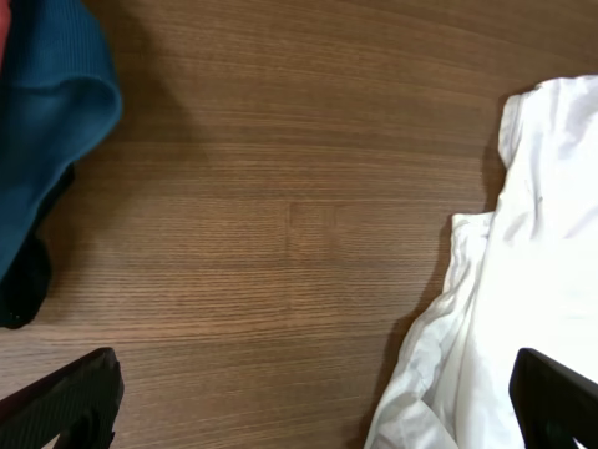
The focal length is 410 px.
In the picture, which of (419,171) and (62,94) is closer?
(62,94)

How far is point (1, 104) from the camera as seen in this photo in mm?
180

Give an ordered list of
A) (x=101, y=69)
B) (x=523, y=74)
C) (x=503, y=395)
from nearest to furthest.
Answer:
(x=101, y=69)
(x=503, y=395)
(x=523, y=74)

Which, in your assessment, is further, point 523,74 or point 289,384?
point 523,74

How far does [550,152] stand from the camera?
0.371 metres

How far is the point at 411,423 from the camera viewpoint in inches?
11.36

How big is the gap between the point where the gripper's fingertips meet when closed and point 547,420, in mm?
50

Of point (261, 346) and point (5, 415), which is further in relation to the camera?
point (261, 346)

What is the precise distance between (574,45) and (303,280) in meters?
0.412

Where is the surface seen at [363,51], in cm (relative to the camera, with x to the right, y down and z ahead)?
(5.7, -15.3, 35.5)

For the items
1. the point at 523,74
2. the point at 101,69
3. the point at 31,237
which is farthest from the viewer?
the point at 523,74

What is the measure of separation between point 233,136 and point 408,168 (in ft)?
0.492

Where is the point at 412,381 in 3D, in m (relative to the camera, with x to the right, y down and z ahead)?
(0.089, 0.122, 0.311)

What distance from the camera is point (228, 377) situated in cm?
27.9

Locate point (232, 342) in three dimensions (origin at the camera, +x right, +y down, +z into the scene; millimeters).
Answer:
(-46, 82, 284)

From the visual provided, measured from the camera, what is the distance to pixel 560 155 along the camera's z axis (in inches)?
14.70

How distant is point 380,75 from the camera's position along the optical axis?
0.355 meters

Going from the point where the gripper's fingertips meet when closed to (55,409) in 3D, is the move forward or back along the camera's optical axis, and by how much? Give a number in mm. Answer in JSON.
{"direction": "back", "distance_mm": 21}

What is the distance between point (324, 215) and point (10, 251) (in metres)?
0.199

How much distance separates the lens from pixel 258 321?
11.46 inches

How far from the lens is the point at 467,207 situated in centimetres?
35.8

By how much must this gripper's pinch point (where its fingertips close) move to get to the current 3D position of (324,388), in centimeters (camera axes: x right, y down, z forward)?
(1.5, 8.6, 20.1)

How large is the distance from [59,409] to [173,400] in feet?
0.697

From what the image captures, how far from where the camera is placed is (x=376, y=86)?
0.352 m

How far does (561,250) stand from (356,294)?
0.210 m

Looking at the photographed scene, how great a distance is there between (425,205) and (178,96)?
21.7 centimetres

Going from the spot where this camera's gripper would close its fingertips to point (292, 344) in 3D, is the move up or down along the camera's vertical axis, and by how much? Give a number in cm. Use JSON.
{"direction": "down", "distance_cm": 5.3}
